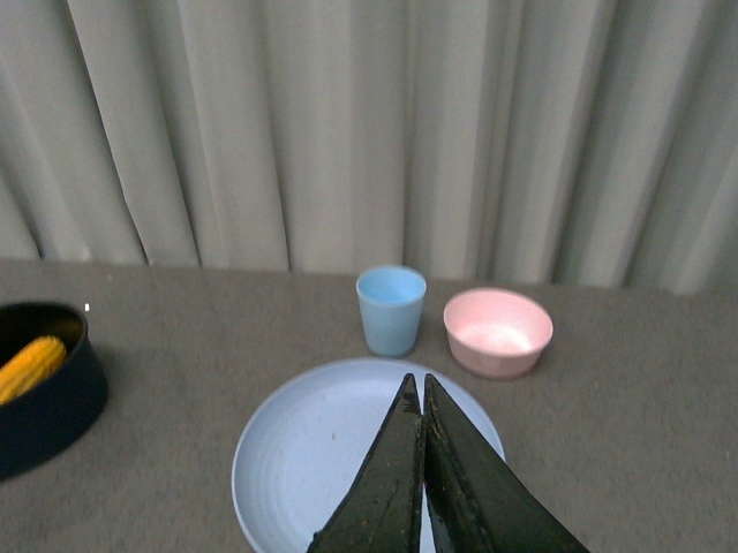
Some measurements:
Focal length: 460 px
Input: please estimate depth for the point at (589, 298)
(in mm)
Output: 636 mm.
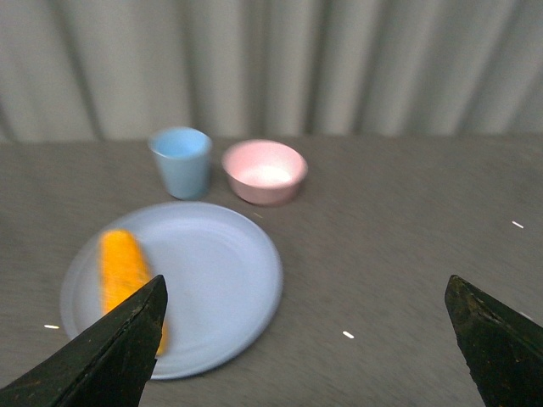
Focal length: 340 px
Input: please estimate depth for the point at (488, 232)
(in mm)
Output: 494 mm.
